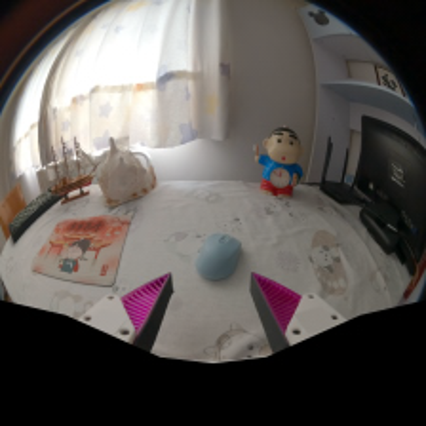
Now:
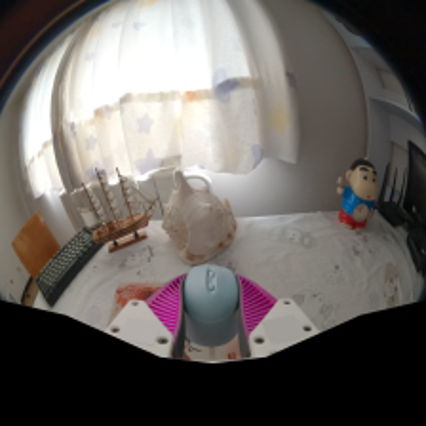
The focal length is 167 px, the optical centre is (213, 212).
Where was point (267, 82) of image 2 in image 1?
[206, 74]
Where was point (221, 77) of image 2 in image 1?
[162, 71]
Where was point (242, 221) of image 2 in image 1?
[163, 183]
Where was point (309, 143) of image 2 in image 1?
[242, 125]
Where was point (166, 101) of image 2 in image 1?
[124, 92]
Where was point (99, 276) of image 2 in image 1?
[50, 218]
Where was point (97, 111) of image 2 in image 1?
[74, 99]
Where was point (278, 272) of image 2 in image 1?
[171, 215]
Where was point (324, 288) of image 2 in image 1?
[212, 232]
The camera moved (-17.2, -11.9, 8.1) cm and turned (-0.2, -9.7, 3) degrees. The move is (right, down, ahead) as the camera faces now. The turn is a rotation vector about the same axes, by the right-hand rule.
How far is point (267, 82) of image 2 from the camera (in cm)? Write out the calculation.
In image 1: (206, 74)
Lens distortion: too large to triangulate
Depth by eye ~ 45.2 cm
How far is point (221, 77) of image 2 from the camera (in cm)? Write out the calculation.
In image 1: (162, 71)
Lens distortion: too large to triangulate
Depth by eye ~ 38.5 cm
